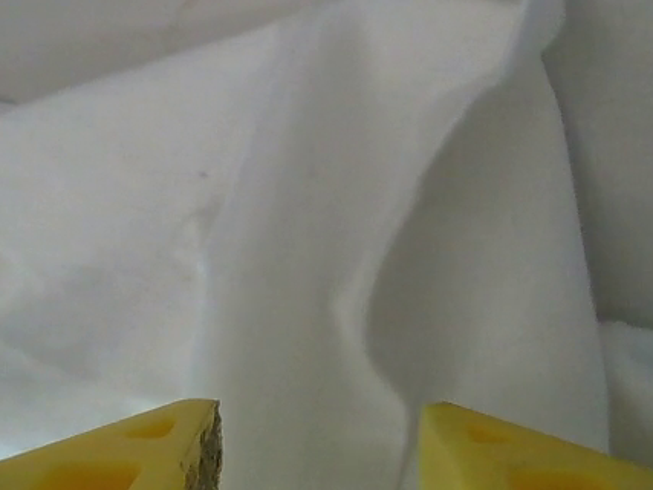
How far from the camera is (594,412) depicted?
11.9 cm

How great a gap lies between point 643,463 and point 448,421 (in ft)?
0.212

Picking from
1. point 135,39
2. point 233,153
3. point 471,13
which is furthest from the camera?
point 135,39

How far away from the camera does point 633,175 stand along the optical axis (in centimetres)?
11.7

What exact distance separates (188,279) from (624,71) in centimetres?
11.5

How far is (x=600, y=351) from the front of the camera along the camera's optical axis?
0.119 metres

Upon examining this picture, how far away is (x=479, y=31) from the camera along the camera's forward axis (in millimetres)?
120

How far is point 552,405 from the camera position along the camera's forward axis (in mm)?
120

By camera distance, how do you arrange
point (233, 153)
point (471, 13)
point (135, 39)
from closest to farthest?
point (471, 13)
point (233, 153)
point (135, 39)

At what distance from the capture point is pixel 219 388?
0.440 feet

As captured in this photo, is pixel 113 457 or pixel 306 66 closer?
pixel 113 457

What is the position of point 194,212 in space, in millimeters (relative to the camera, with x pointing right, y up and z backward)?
(-36, 9, -165)

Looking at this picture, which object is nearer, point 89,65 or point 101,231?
point 101,231

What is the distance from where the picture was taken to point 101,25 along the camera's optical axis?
0.639 feet

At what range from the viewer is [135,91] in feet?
0.570

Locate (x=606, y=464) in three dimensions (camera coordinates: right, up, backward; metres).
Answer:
(0.033, -0.026, -0.073)

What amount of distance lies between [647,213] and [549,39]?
3.9 cm

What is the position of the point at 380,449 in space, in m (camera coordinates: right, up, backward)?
(0.012, -0.045, -0.134)

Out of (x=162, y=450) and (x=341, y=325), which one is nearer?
(x=162, y=450)

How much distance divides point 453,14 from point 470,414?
0.079 metres

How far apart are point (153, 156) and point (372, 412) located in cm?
9.5

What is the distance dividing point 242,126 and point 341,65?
4.0cm

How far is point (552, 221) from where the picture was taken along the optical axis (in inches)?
4.77
